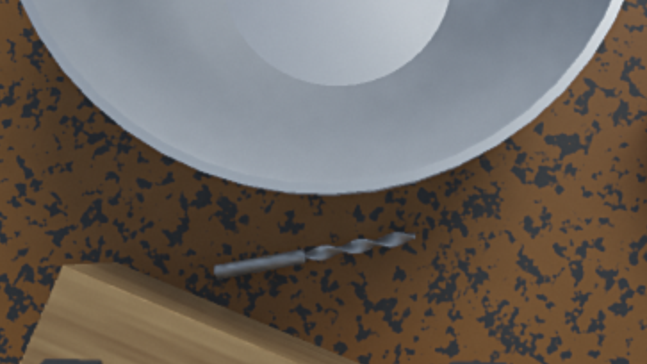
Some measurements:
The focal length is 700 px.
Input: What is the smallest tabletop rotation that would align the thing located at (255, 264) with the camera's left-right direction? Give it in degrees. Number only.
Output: 10
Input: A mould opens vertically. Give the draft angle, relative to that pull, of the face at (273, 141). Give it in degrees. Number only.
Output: 38
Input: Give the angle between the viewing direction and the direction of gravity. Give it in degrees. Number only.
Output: 7
